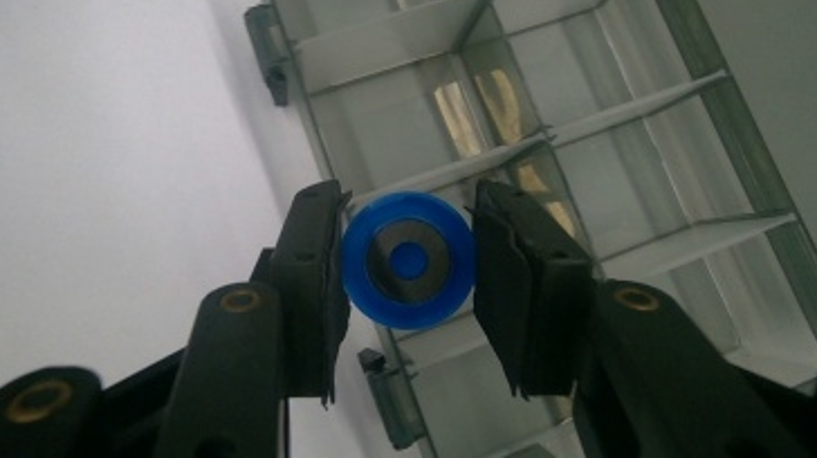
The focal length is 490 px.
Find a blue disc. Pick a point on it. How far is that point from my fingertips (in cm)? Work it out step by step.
Where the fingertips would meet: pixel (403, 216), depth ≈ 11.2 cm
Blue disc: pixel (407, 239), depth ≈ 9.0 cm
Ahead = object depth - fingertip depth = 9.0 - 11.2 = -2.2 cm
Right of the fingertips ≈ -0.1 cm
Down from the fingertips ≈ 0.3 cm
Straight-line distance = √(ahead² + right² + down²) = √((-2.2)² + (-0.1)² + 0.3²) = 2.2 cm
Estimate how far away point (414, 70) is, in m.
0.188
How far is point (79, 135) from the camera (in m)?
0.175
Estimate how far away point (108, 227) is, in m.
0.171
